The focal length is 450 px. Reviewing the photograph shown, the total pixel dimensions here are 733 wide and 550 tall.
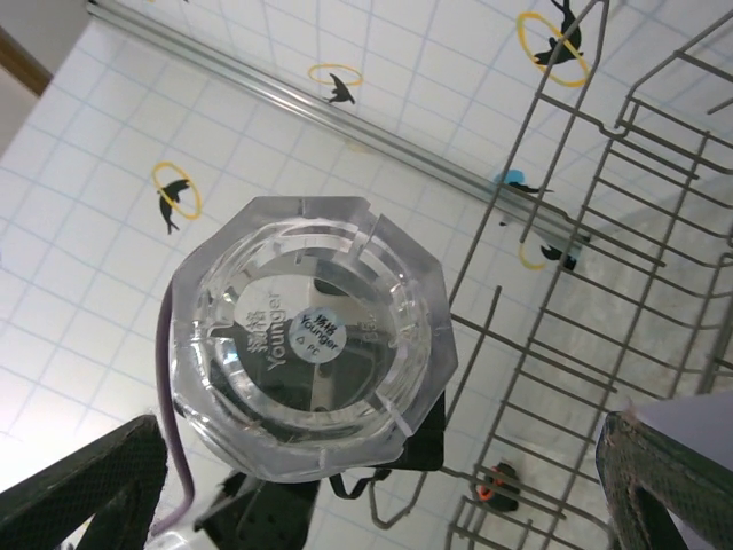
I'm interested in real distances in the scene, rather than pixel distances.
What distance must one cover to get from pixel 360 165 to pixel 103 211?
439 millimetres

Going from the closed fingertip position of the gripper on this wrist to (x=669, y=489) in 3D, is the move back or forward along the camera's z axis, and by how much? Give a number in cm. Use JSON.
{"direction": "back", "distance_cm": 2.3}

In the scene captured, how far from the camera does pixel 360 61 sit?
0.628 metres

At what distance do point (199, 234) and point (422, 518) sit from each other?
0.593m

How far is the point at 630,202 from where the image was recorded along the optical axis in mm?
637

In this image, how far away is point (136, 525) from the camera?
3.31 inches

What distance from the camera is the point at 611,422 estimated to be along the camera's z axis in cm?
8.9

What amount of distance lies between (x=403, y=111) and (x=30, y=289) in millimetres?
662

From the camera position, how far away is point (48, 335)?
70.9 cm

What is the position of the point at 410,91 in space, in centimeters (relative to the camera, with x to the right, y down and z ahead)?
(5.7, -26.5, 64.1)

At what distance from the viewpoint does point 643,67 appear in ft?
1.433

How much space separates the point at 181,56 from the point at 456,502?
2.896ft

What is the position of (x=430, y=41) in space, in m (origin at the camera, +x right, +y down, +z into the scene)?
(0.071, -0.281, 0.535)

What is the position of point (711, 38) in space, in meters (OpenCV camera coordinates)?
(0.293, -0.204, 0.381)

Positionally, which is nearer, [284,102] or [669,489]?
[669,489]

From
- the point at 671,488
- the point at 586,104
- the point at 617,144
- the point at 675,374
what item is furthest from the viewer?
the point at 617,144

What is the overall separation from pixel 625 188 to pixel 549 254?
20.5 centimetres

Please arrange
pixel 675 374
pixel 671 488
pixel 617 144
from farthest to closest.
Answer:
pixel 617 144
pixel 675 374
pixel 671 488

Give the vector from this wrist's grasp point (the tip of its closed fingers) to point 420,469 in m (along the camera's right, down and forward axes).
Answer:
(0.023, 0.062, 0.127)

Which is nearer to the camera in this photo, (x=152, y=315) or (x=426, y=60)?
(x=426, y=60)

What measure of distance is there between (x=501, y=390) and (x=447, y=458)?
14.6 centimetres

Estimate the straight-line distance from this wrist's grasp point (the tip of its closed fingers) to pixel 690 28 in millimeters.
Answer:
467

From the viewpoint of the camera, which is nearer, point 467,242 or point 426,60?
point 426,60

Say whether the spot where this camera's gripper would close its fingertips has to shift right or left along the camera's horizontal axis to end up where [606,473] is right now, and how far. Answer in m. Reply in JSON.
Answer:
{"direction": "right", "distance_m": 0.046}

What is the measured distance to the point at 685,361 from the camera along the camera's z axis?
1.364 feet

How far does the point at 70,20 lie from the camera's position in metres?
1.865

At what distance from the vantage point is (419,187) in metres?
0.799
